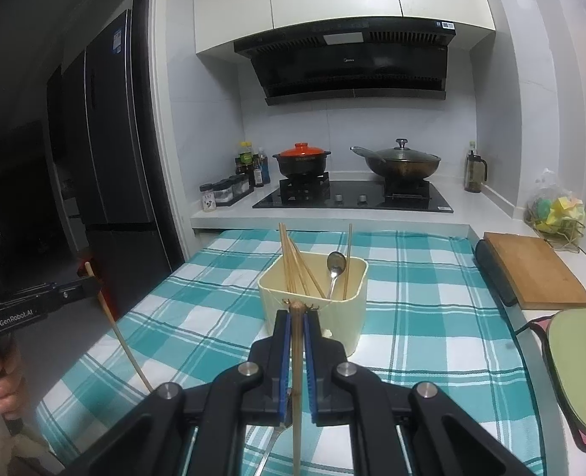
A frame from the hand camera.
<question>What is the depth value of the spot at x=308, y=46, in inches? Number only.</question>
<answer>35</answer>
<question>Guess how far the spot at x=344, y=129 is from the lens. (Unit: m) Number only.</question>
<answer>1.21</answer>
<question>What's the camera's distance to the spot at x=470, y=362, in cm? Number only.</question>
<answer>31</answer>
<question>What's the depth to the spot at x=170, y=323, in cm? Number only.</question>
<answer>50</answer>
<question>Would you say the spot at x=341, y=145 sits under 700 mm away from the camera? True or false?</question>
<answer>False</answer>
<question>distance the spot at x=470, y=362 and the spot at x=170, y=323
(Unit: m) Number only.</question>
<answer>0.59</answer>
